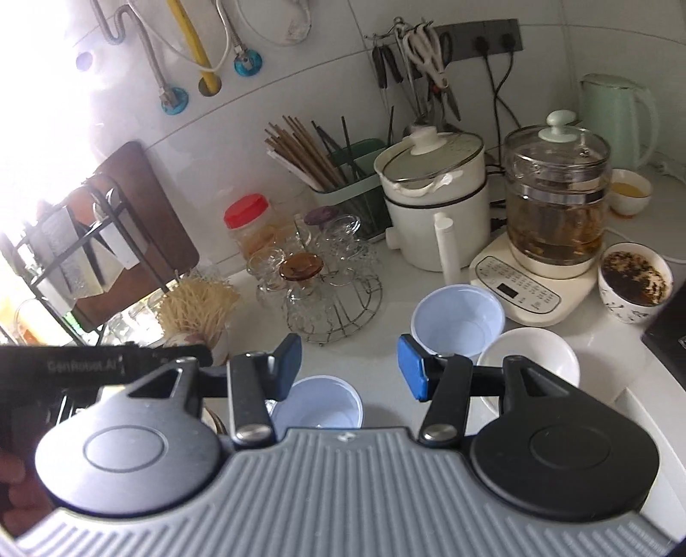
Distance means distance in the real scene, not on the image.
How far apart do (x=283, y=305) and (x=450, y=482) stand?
430 millimetres

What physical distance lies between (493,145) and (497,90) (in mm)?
143

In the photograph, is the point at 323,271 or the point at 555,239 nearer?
the point at 555,239

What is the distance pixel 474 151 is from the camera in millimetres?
395

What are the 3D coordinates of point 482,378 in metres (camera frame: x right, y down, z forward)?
(0.039, 0.033, 0.082)

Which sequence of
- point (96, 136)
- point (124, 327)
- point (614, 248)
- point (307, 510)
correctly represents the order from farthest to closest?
1. point (124, 327)
2. point (96, 136)
3. point (614, 248)
4. point (307, 510)

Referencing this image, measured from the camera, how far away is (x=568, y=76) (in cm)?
63.3

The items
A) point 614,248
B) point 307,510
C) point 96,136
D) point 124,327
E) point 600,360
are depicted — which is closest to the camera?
point 307,510

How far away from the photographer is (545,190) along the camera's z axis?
1.024 feet

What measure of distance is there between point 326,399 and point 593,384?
1.131 feet

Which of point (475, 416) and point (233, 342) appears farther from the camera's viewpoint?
point (233, 342)

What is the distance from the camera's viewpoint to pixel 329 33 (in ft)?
1.619

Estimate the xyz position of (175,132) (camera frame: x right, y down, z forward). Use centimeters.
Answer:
(-33.9, -26.1, 52.1)

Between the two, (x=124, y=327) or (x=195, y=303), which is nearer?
(x=195, y=303)

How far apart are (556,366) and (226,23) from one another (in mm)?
730

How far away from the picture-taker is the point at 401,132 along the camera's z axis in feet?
1.919

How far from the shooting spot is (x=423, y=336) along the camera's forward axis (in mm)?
397

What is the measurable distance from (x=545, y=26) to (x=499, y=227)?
0.630m

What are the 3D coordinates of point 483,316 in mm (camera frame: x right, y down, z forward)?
(186, 71, 401)

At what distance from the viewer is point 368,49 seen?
52.7 cm

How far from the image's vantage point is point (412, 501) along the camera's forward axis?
1.56 inches

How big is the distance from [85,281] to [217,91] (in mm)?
450

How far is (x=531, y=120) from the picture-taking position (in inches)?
27.06
